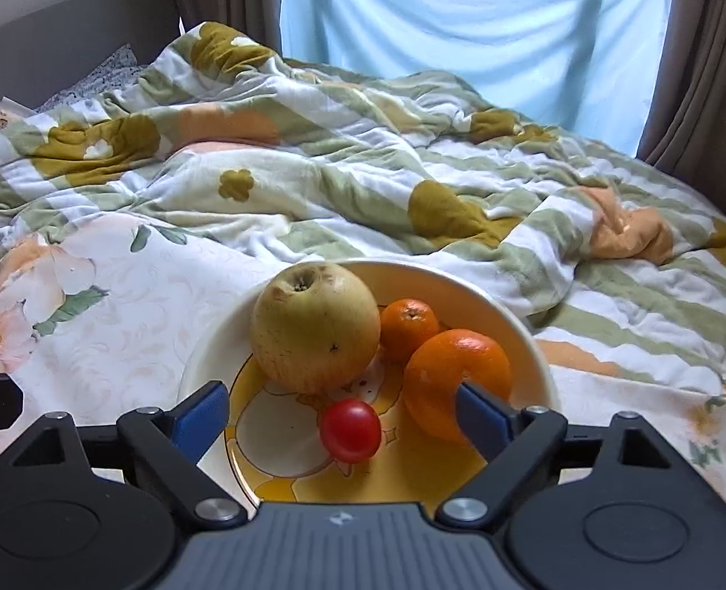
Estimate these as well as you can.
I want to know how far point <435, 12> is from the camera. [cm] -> 111.3 cm
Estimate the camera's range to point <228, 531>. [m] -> 0.051 m
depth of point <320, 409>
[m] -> 0.225 m
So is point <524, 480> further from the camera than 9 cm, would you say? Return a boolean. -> false
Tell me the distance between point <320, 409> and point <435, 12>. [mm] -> 1338 mm
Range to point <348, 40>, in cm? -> 129.4 cm
